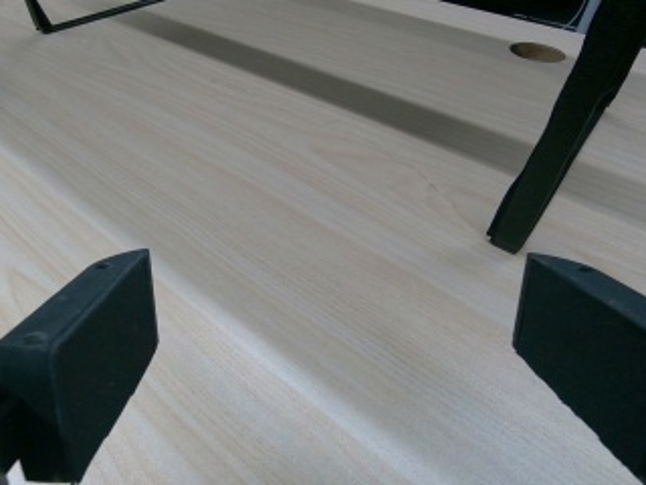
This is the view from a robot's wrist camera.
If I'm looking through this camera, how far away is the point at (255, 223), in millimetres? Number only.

228

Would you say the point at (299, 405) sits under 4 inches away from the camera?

No.

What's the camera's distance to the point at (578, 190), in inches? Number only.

10.1

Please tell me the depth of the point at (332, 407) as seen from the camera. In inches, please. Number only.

6.2

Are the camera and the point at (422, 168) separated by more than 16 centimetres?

Yes.

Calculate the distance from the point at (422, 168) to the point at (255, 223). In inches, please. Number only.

4.3

